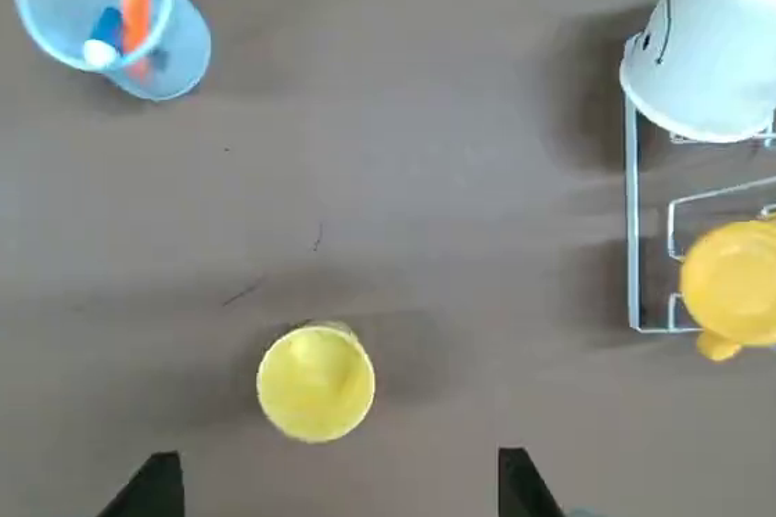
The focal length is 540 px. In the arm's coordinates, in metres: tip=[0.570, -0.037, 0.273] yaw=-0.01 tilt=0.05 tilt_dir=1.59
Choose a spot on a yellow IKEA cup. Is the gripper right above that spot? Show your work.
Yellow IKEA cup: pixel (750, 272)
Going straight down, the gripper lands at: (365, 309)
Offset right in the image: about 0.202 m
Offset up in the image: about 0.041 m
Image right, in the arm's axes = (cos(yaw), sin(yaw)) = (cos(-0.01), sin(-0.01)) = (1.000, -0.010)
Image up, in the arm's axes = (-sin(yaw), cos(yaw)) = (0.010, 1.000)
Move = offset right * image right + offset up * image up = 0.202 * (1.000, -0.010) + 0.041 * (0.010, 1.000) = (0.202, 0.039) m
Goal = tip + move = (0.570, -0.037) + (0.202, 0.039) = (0.772, 0.002) m
Distance to move = sqrt(0.202^2 + 0.039^2) = 0.206 m
Lined up (within 0.02 m)? 0.206 >= 0.02, so no
